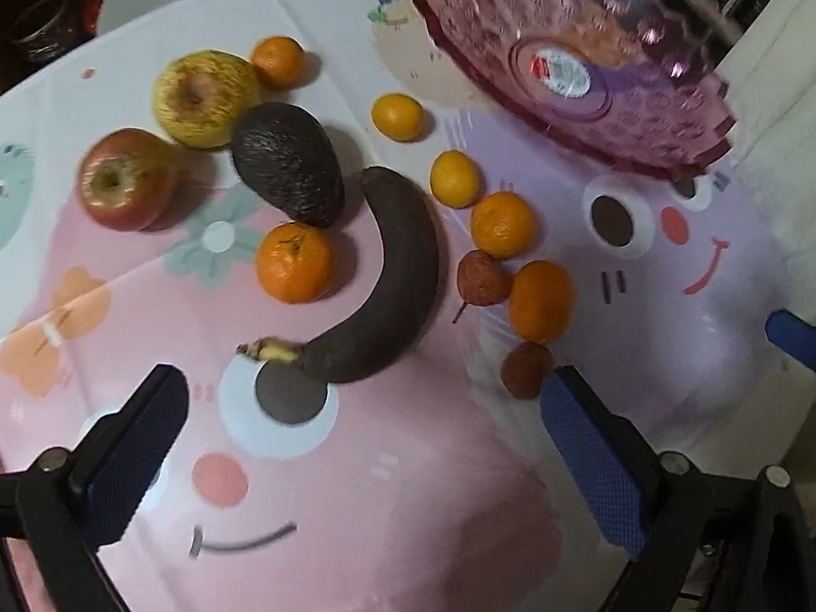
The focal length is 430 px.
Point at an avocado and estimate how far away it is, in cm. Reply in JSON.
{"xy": [282, 153], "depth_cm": 22.3}
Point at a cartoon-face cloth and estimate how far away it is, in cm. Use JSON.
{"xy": [81, 300], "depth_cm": 24.0}
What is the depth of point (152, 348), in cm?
23.3
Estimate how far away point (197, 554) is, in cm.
19.1
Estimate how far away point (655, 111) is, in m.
0.28
